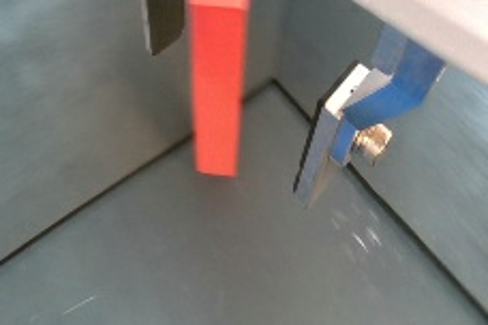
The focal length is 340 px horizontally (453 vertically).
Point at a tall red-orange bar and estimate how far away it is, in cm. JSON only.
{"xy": [219, 7], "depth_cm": 23.9}
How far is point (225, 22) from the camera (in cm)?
24.6
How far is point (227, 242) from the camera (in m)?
0.321
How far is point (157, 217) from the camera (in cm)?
33.5
